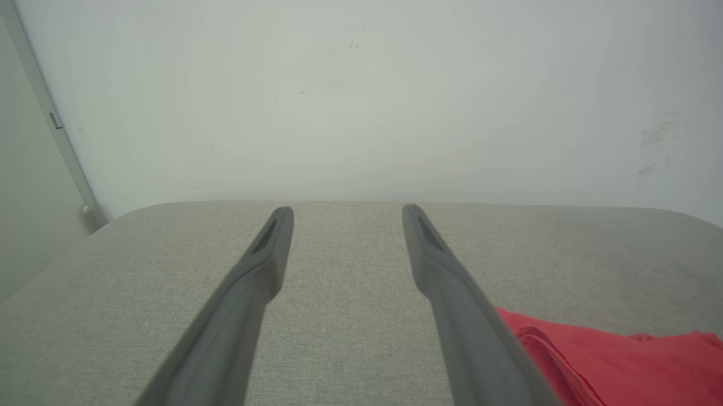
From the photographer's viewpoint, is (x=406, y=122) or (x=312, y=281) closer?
(x=312, y=281)

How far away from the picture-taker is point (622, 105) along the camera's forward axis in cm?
60.1

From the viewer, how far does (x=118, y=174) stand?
2.175 feet

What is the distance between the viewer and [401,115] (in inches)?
23.83

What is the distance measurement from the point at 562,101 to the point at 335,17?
1.698 ft

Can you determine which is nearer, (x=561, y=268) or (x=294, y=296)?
(x=294, y=296)

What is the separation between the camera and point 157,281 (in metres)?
0.30

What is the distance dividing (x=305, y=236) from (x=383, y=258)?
11.6 cm

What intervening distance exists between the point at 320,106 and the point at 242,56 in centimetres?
18.2

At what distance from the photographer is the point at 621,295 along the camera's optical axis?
295 mm

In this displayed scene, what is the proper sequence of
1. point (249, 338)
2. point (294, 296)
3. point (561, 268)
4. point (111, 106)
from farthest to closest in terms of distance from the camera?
point (111, 106) > point (561, 268) > point (294, 296) > point (249, 338)

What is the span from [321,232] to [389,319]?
0.17 meters

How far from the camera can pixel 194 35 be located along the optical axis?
534mm

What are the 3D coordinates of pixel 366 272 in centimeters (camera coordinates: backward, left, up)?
(-32.2, -0.6, -9.3)

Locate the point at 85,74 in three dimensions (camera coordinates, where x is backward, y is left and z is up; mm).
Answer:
(-560, 589, 252)

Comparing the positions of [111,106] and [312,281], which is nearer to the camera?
[312,281]

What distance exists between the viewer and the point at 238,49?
0.55 m

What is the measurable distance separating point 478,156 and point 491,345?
0.65m

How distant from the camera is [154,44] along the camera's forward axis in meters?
0.54

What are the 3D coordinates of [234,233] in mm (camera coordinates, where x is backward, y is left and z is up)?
(-393, 181, -58)

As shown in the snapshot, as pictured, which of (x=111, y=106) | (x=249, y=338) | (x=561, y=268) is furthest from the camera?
(x=111, y=106)

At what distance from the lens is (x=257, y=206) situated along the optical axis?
48.2cm

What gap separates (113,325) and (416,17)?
63.9 centimetres
